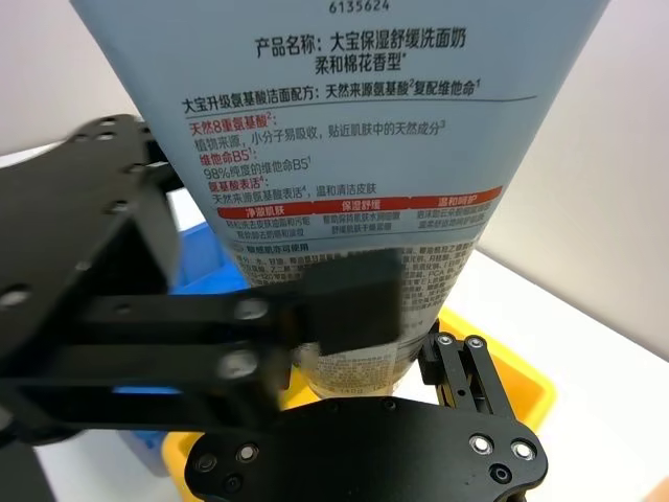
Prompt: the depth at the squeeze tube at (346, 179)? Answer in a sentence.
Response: The z-distance from the camera to the squeeze tube at (346, 179) is 7.6 centimeters.

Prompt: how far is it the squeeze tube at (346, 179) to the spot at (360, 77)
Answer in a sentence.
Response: From the squeeze tube at (346, 179) to the spot at (360, 77) it is 1.9 centimeters.

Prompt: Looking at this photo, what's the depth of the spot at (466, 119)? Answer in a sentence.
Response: Looking through the camera, the spot at (466, 119) is about 6.8 centimeters away.

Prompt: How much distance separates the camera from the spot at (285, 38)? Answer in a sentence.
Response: From the viewpoint of this photo, the spot at (285, 38) is 5.8 centimeters away.

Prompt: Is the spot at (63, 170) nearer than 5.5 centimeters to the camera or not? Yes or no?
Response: No.

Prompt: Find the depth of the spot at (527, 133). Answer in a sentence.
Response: The spot at (527, 133) appears at a camera distance of 7.3 centimeters.

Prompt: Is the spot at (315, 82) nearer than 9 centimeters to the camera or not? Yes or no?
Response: Yes.

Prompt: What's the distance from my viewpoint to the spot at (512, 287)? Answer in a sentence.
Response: The spot at (512, 287) is at a depth of 49.0 centimeters.

